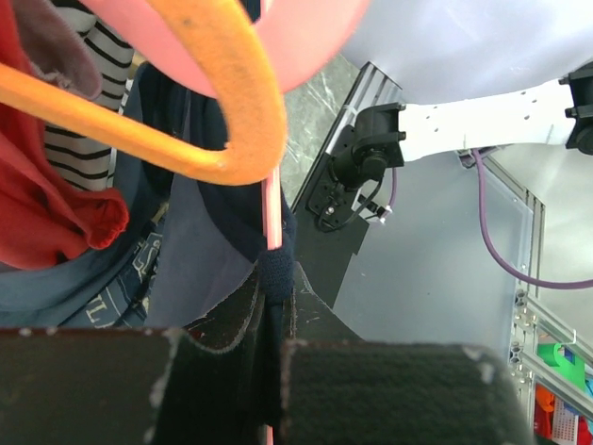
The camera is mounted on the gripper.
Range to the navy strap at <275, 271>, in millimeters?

111 millimeters

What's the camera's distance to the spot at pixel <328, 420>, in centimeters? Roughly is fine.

3 centimeters

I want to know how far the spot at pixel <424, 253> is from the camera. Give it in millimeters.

665 millimeters

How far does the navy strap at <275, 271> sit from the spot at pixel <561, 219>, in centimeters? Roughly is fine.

111 centimeters

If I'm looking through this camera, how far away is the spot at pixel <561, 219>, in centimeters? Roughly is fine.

97 centimeters

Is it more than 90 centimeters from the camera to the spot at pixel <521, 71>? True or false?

False

